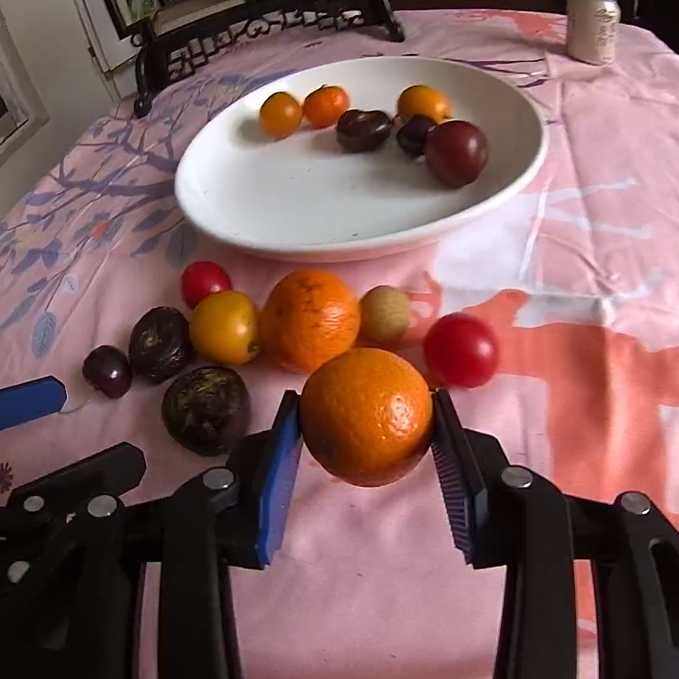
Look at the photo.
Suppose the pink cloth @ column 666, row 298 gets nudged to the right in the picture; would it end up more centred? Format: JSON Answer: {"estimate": "no"}
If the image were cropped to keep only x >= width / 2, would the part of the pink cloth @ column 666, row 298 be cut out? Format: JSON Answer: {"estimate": "no"}
